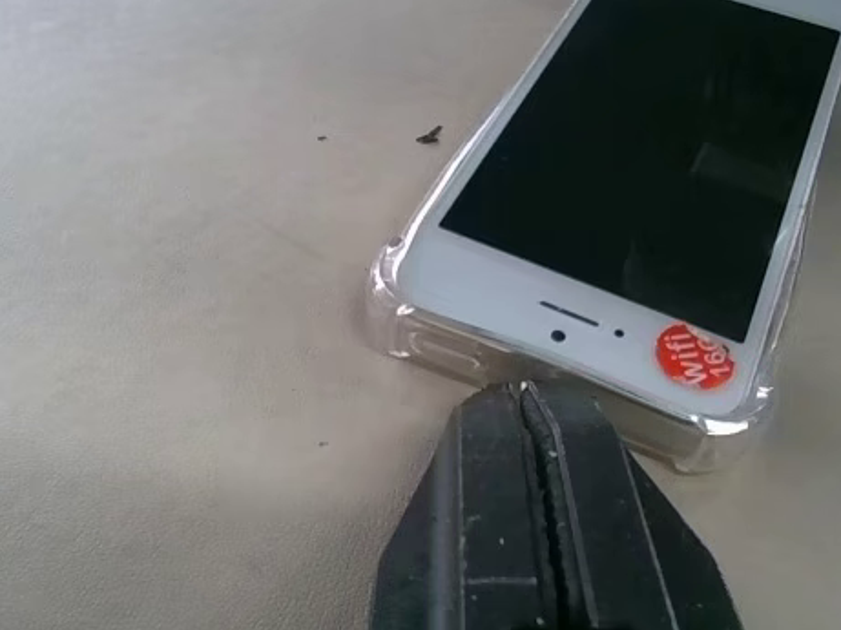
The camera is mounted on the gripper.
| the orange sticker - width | 11 mm |
